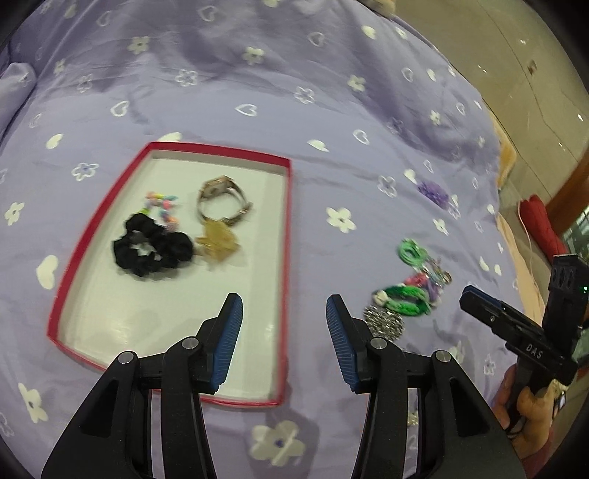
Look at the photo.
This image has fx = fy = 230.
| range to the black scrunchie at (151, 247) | 19.5 cm |
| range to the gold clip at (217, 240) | 19.8 cm |
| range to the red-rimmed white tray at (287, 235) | 22.3 cm |
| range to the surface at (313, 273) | 23.7 cm |
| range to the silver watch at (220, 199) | 26.5 cm |
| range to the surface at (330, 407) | 15.5 cm |
